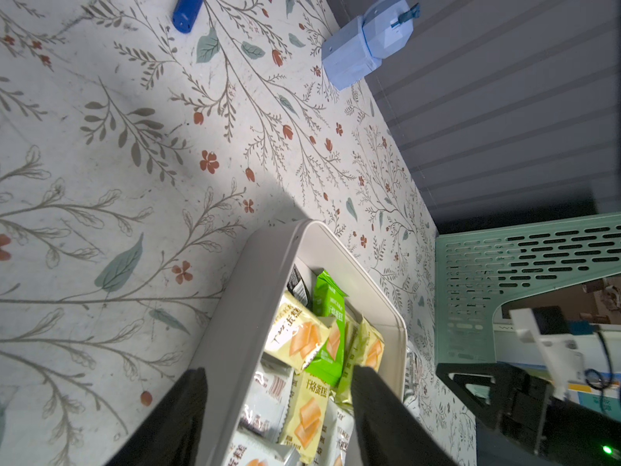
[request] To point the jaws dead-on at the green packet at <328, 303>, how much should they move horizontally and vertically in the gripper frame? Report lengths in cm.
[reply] 5.0 cm right, 7.5 cm down.
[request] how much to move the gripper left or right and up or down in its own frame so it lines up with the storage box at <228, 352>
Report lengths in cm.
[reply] 2.7 cm left, 3.6 cm down.
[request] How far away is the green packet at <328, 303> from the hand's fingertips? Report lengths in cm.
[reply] 15.5 cm.
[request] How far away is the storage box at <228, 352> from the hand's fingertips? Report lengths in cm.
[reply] 6.2 cm.
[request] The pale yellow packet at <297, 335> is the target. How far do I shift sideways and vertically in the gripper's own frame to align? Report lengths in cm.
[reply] 1.7 cm right, 6.3 cm down.
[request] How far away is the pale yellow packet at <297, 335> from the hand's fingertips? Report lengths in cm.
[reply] 10.2 cm.
